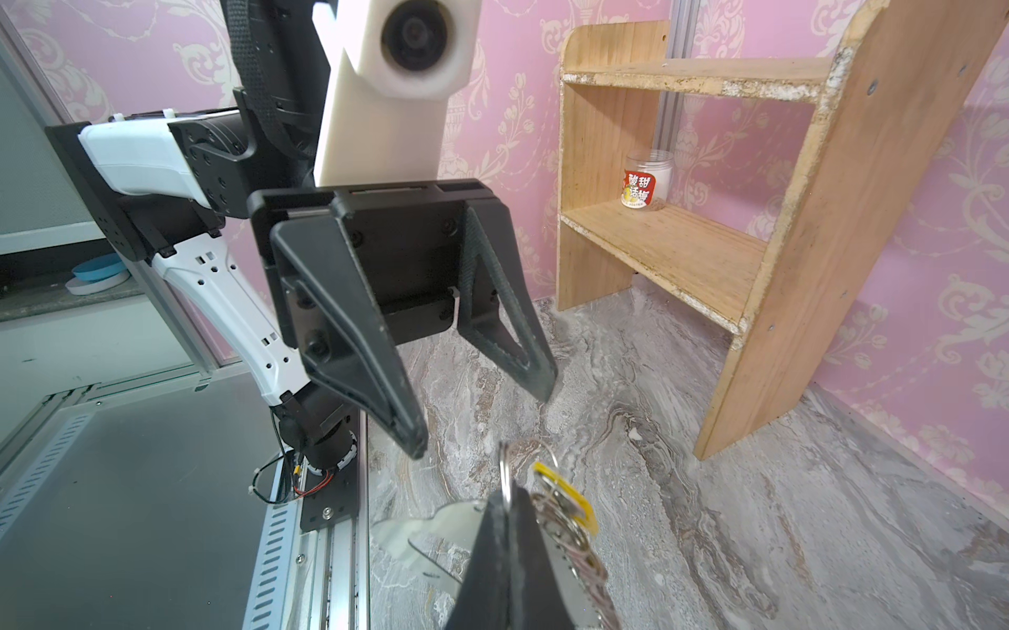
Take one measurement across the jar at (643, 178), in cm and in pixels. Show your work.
True size: about 8.1 cm
Edges: (624, 176), (670, 181)
Size in the image = sqrt((670 - 624)^2 + (181 - 176)^2) = 46 px
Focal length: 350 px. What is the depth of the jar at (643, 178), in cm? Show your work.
Distance = focal length * true size / size in the image = 350 * 8.1 / 46 = 61.6 cm
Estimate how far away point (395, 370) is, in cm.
10.3
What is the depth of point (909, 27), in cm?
25.2
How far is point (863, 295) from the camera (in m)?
0.516
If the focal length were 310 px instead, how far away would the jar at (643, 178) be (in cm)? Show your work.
Distance = focal length * true size / size in the image = 310 * 8.1 / 46 = 54.6 cm
